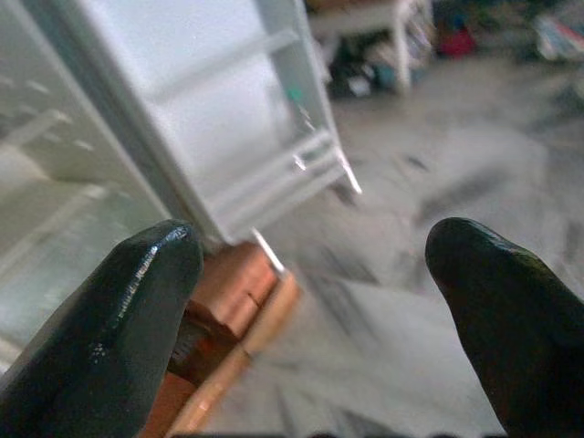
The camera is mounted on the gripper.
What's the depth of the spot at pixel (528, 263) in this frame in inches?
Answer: 2.8 inches
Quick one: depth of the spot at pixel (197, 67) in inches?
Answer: 27.4 inches
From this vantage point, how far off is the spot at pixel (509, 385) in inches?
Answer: 2.7 inches
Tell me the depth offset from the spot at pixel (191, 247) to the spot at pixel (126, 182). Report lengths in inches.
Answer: 25.5 inches
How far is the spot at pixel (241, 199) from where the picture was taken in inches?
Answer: 31.3 inches
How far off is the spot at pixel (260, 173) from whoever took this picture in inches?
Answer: 31.8 inches
